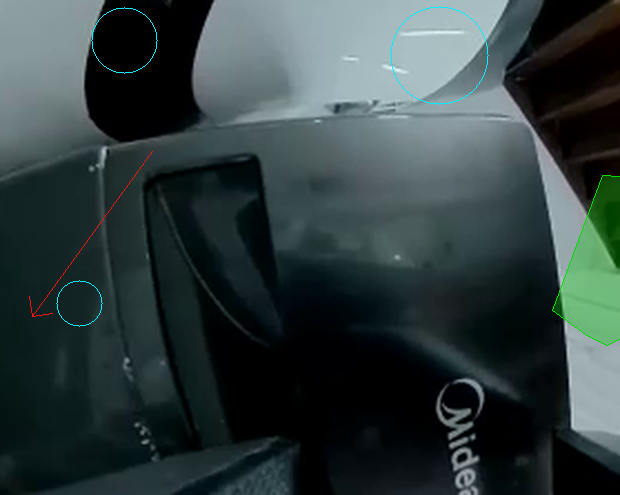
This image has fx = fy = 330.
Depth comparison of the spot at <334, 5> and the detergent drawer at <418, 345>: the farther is the spot at <334, 5>.
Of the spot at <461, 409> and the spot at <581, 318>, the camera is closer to the spot at <461, 409>.
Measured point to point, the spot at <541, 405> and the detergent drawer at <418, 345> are 4.7 cm apart.
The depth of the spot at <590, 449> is 5.3 cm.
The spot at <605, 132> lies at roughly 104.4 cm from the camera.
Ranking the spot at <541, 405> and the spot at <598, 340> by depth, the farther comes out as the spot at <598, 340>.
